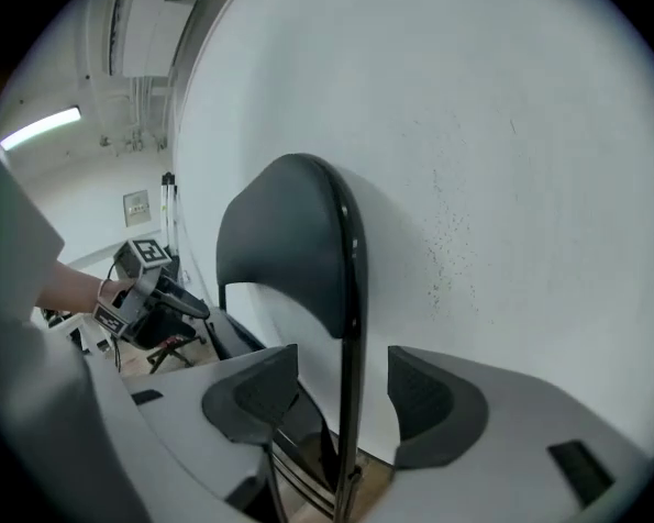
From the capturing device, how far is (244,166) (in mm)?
311

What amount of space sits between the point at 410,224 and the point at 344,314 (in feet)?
0.344

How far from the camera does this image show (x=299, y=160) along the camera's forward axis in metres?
0.163

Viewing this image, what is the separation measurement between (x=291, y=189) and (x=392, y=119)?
117 mm

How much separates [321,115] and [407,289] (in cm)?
22.6

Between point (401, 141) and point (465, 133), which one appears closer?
point (465, 133)

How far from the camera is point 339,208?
0.140 meters

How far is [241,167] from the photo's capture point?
1.055ft

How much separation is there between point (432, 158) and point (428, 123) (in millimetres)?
31

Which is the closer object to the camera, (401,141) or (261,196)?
(401,141)

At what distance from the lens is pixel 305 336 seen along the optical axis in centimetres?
34.5

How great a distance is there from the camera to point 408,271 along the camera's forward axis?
0.530 feet

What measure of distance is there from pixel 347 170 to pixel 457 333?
0.700 feet

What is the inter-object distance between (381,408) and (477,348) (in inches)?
9.48

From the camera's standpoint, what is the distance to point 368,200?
0.540 ft

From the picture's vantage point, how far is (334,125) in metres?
0.157

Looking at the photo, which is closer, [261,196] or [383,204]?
[383,204]

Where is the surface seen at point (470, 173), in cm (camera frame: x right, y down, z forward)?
(11.1, -7.0, 9.5)

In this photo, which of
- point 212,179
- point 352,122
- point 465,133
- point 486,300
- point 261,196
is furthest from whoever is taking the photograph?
point 212,179

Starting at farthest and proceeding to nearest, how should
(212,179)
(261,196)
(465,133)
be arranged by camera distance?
(212,179)
(261,196)
(465,133)

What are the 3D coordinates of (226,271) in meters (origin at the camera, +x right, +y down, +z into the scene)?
(-0.207, 0.021, 0.319)

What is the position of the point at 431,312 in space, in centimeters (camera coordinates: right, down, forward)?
(11.2, 5.5, 15.6)

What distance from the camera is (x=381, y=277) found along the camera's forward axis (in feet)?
0.606
